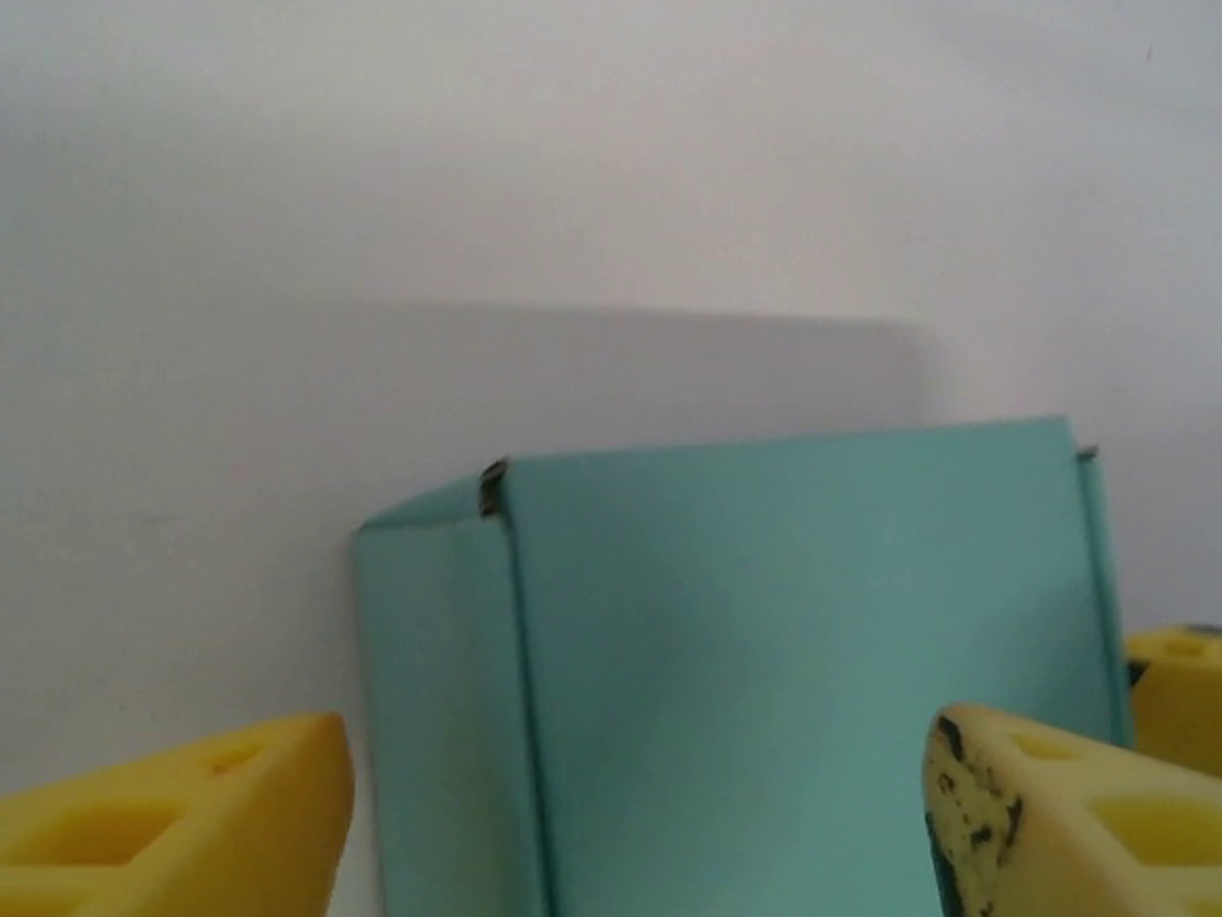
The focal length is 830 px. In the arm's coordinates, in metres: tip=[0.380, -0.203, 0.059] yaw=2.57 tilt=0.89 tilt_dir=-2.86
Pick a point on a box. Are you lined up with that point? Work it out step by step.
Box: at (663, 671)
Going straight down, the gripper lands at: (587, 738)
Offset right in the image ≈ 0.012 m
Offset up in the image ≈ 0.007 m
Image right, in the arm's axes = (cos(yaw), sin(yaw)) = (cos(2.57), sin(2.57)) = (-0.841, 0.541)
Image up, in the arm's axes = (-sin(yaw), cos(yaw)) = (-0.541, -0.841)
Move = offset right · image right + offset up · image up = 0.012 · (-0.841, 0.541) + 0.007 · (-0.541, -0.841) = (-0.014, 0.001) m
New position = tip + move = (0.380, -0.203) + (-0.014, 0.001) = (0.366, -0.202) m
Length of the move = √((-0.014)² + 0.001²) = 0.014 m
Lined up (within 0.02 m)? 0.014 < 0.02, so yes
